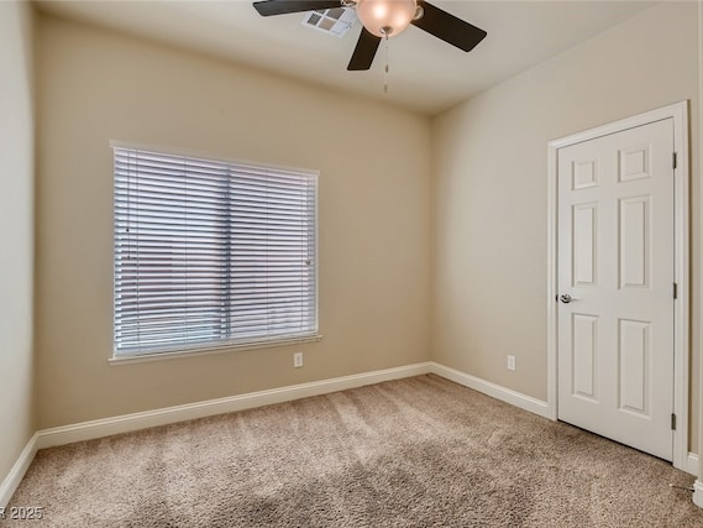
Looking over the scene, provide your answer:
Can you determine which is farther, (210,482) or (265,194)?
(265,194)

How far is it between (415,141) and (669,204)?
2.40 m

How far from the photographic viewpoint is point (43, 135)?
2.46 metres

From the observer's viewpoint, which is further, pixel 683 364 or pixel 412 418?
pixel 412 418

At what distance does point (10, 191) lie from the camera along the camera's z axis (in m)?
2.02

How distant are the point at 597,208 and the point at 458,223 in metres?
1.34

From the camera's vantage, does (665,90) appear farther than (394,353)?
No

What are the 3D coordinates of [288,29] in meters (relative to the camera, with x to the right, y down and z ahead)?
(-0.43, -1.61, 2.54)

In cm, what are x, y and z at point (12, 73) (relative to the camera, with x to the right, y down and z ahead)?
(-180, -102, 205)

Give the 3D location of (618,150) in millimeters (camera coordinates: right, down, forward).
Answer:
(1799, -765, 2382)

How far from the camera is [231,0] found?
2.29 m

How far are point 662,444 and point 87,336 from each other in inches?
148

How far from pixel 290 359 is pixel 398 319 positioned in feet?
3.97

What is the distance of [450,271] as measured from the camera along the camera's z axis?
12.4ft

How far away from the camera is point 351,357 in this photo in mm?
3580

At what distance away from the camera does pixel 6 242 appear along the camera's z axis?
1.97 meters

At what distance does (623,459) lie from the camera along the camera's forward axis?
2.19 metres

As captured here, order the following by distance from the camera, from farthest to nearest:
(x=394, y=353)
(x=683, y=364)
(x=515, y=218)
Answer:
(x=394, y=353), (x=515, y=218), (x=683, y=364)

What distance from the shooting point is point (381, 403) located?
3151 mm

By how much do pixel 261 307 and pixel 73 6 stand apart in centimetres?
235

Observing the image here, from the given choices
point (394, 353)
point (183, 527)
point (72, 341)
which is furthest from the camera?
point (394, 353)

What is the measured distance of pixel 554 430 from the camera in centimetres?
259

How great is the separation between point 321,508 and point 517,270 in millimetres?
2329
